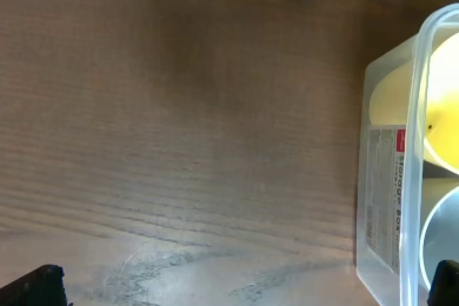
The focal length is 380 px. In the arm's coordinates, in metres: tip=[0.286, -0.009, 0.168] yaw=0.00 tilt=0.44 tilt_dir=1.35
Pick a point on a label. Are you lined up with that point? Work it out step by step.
Label: pixel (385, 152)
Where the gripper would land: (213, 188)
Gap right in the image ~ 0.104 m
Gap up in the image ~ 0.028 m
Image right, in the arm's axes = (cos(yaw), sin(yaw)) = (cos(0.00), sin(0.00)) = (1.000, 0.000)
Image up, in the arm's axes = (-sin(yaw), cos(yaw)) = (0.000, 1.000)
Move = gap right * image right + gap up * image up = 0.104 * (1.000, 0.000) + 0.028 * (0.000, 1.000) = (0.104, 0.028) m
New position = tip + move = (0.286, -0.009) + (0.104, 0.028) = (0.390, 0.019) m
Length of the move = sqrt(0.104**2 + 0.028**2) = 0.108 m
Lined up (within 0.02 m)? 0.108 >= 0.02, so no
